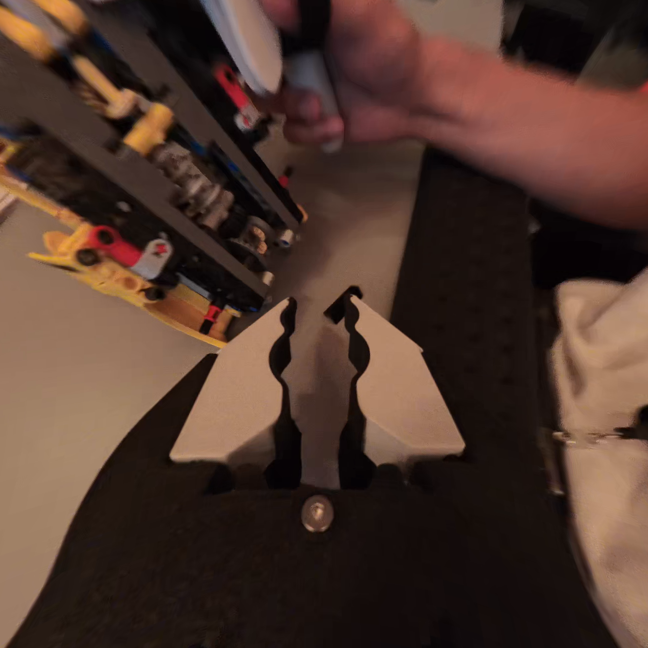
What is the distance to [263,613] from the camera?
1.54 inches

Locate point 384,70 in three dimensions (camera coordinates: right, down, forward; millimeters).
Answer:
(38, -160, 171)

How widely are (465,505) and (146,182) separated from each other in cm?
13.9

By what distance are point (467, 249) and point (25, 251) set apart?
31.6cm

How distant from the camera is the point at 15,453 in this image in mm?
144

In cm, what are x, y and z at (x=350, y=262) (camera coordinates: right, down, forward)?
(2.1, -4.9, 21.6)

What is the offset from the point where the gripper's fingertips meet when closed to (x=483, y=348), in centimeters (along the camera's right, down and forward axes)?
(10.3, 3.0, 2.3)

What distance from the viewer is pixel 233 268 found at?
5.26 inches

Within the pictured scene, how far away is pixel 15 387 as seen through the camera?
6.10 inches

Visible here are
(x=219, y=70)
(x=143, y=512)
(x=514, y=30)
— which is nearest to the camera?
(x=143, y=512)

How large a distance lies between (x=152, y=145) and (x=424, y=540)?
0.149 metres

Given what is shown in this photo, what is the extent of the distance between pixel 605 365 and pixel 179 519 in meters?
0.270

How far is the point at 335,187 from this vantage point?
0.246 meters

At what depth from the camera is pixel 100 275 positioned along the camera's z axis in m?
0.101

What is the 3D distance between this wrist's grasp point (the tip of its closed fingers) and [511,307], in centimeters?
13.7

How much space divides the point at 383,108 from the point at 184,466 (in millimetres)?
251

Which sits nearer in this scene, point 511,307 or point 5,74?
point 5,74

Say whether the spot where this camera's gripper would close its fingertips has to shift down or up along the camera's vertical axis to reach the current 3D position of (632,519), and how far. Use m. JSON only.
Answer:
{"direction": "down", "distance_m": 0.120}

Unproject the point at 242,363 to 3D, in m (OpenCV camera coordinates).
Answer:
(-0.027, 0.013, 0.089)

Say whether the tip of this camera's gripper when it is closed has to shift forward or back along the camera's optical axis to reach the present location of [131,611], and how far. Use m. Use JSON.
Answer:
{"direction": "back", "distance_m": 0.114}

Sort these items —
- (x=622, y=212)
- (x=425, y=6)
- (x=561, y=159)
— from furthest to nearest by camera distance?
(x=425, y=6) > (x=622, y=212) > (x=561, y=159)

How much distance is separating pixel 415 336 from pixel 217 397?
0.132 m

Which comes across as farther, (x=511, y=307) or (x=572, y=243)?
(x=572, y=243)

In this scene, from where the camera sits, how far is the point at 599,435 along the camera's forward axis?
0.176 metres

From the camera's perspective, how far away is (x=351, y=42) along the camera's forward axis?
154 millimetres

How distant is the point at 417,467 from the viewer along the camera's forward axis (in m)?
0.063

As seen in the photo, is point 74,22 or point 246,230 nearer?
point 74,22
